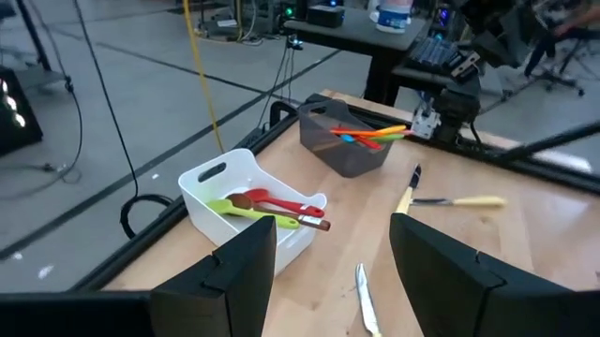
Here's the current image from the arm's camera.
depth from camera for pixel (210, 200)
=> 0.503 meters.
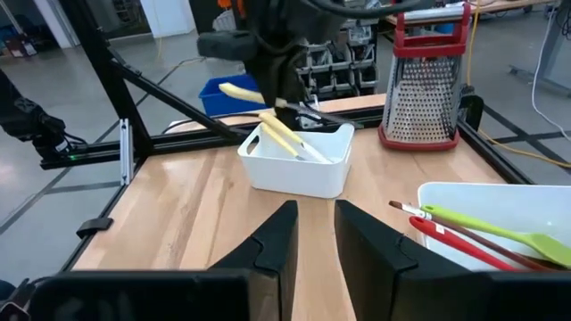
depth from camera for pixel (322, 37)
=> 0.306 meters.
